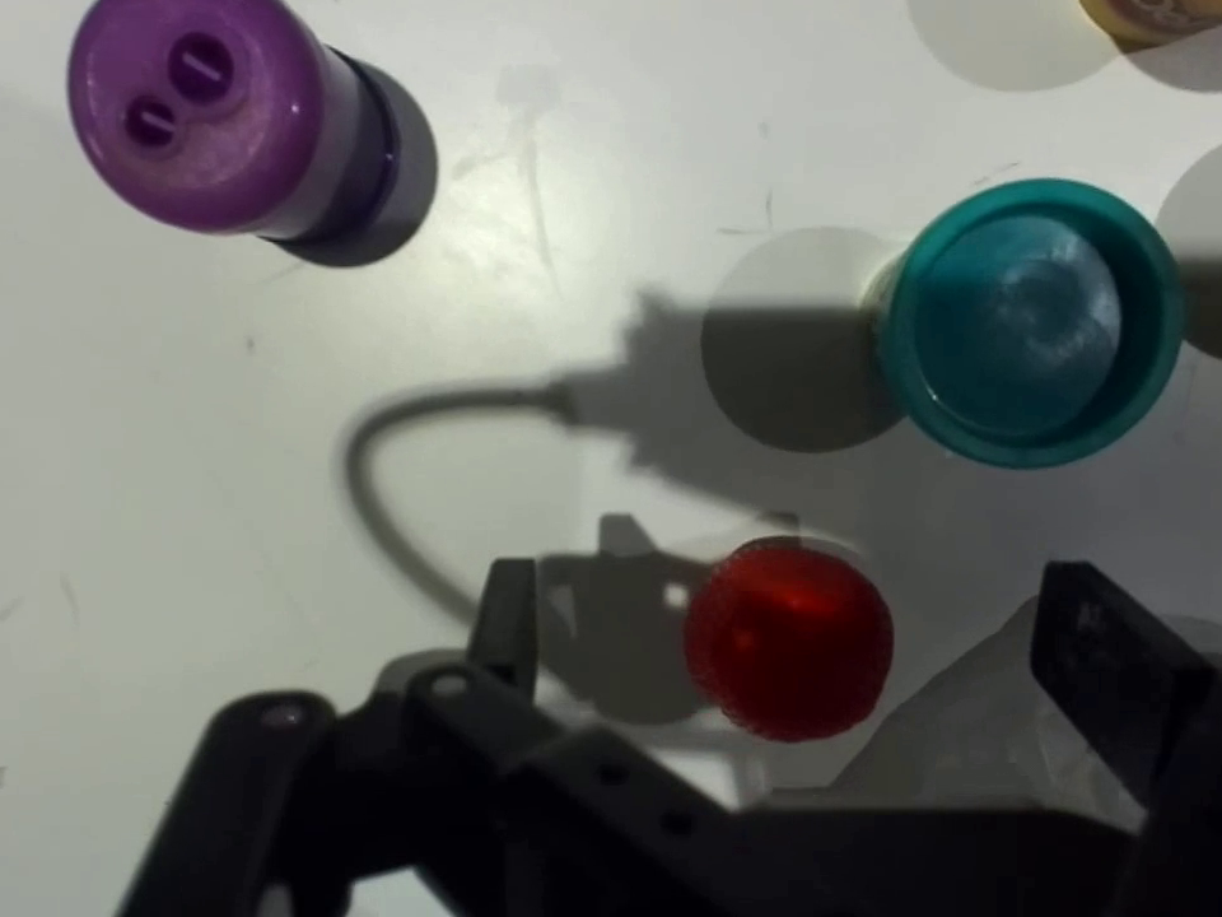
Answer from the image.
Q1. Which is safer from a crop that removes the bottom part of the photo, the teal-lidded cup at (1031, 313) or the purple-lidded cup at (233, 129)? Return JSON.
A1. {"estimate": "the purple-lidded cup"}

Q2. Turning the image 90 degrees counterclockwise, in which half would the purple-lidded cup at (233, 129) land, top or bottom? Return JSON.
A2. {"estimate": "bottom"}

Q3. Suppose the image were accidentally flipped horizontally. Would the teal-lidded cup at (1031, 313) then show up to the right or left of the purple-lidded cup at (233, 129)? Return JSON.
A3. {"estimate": "left"}

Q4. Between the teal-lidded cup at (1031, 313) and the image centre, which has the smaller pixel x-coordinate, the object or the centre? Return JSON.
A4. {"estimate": "the centre"}

